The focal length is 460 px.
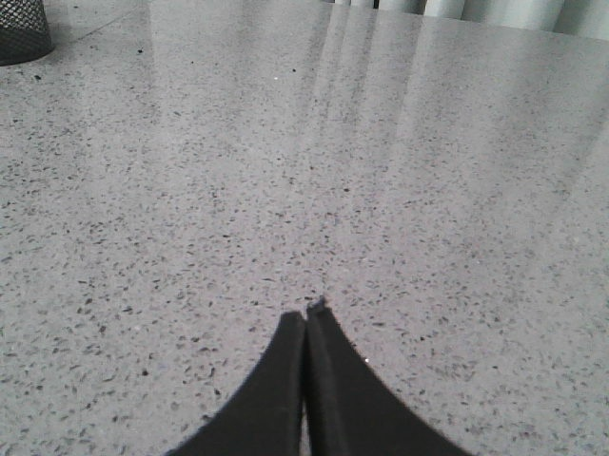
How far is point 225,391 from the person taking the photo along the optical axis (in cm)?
14.6

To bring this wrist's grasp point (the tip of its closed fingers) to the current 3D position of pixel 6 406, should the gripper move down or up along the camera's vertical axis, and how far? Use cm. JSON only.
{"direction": "down", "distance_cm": 2.3}

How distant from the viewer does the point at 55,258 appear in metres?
0.18

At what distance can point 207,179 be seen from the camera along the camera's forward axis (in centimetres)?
23.9

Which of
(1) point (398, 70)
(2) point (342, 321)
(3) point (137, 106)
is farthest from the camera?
(1) point (398, 70)

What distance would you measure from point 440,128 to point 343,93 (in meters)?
0.08

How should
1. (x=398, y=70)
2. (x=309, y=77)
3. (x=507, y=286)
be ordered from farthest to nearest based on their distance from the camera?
(x=398, y=70)
(x=309, y=77)
(x=507, y=286)

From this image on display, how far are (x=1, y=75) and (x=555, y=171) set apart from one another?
0.36 metres

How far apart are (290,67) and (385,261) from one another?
0.767ft

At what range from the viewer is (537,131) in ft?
1.07

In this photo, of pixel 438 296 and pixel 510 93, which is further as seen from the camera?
pixel 510 93

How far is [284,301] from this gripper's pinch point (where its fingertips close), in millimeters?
61

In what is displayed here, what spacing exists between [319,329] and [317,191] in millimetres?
144

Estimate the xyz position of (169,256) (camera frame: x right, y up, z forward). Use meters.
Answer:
(-0.057, -0.016, 0.191)

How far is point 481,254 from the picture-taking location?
0.21 m

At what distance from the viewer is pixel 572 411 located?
152 millimetres

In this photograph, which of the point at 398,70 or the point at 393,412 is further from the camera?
the point at 398,70

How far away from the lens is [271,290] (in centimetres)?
18.1

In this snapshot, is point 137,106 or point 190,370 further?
point 137,106

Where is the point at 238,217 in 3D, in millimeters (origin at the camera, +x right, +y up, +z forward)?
(-33, 1, 217)

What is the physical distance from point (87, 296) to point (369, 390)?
13.0cm

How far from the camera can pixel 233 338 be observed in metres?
0.16

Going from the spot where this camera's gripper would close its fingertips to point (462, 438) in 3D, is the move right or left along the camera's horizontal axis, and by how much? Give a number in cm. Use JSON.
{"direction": "right", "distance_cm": 4.6}

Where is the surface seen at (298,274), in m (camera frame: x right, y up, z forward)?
(-0.004, -0.023, 0.190)

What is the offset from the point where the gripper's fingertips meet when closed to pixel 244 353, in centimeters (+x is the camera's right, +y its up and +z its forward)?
(-2.2, -1.4, 4.0)

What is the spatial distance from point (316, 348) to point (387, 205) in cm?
15.2

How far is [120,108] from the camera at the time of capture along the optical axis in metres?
0.29
